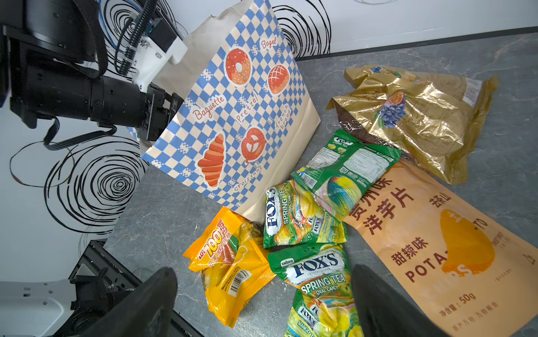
Which direction, left or right, do you sweep the orange-tan potato chip pouch at 436,233 to get it closer to the gripper, as the camera sees it?
Answer: left
Using top-left origin pixel coordinates, which of the gold foil pack at 417,122 or the orange-tan potato chip pouch at 436,233 has the maximum vertical coordinate?
Answer: the orange-tan potato chip pouch
